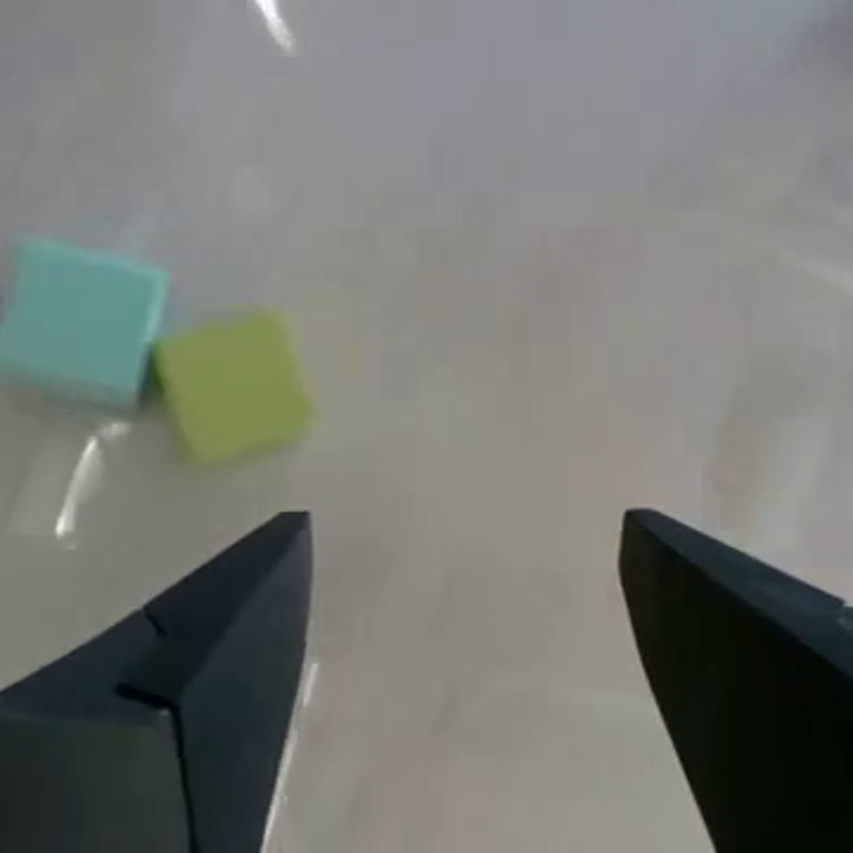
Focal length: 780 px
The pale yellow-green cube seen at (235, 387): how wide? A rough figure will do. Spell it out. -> three centimetres
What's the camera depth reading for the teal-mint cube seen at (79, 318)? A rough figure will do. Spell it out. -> seventeen centimetres
